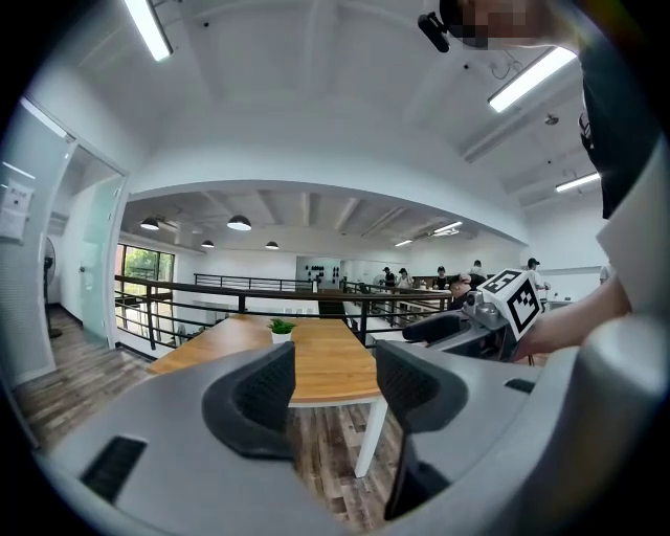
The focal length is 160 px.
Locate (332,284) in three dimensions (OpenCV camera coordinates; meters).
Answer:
(-0.170, 0.830, 7.495)

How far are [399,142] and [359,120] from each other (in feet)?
2.17

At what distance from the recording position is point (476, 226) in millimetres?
2187

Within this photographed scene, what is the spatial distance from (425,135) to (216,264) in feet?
28.87

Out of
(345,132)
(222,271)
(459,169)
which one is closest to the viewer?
(345,132)

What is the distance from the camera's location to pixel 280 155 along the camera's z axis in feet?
5.10

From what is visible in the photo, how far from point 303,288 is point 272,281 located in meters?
1.44

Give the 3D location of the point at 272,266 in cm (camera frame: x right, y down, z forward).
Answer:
(-291.0, -2.0, 699.9)

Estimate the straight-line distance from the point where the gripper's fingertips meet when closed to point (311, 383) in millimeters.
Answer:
571

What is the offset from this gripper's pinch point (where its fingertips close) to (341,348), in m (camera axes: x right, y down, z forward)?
(0.026, 0.418, 0.748)

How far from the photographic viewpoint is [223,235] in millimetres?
6476

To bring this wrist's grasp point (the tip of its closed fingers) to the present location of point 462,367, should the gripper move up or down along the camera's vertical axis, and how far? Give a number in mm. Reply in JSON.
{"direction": "up", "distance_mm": 20}

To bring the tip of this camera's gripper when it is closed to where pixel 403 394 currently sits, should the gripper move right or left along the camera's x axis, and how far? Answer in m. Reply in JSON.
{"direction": "right", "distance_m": 0.025}

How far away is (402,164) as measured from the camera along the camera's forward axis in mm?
1854

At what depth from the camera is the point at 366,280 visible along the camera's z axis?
23.269 feet

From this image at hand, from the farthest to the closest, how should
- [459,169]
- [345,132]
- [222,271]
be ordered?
[222,271] → [459,169] → [345,132]

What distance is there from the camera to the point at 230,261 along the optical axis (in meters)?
6.67

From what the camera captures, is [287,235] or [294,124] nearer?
[294,124]

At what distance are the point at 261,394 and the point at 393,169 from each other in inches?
92.07

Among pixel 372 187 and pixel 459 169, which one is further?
pixel 459 169

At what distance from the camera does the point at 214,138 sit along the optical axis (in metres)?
1.43

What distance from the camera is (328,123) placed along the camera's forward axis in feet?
5.60

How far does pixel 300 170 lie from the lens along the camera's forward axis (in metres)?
1.58

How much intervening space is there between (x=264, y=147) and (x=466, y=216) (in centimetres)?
298.0

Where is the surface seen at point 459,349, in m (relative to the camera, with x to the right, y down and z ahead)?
(0.142, 0.095, 0.143)

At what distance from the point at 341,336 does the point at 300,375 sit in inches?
20.61

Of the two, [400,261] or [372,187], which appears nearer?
[372,187]
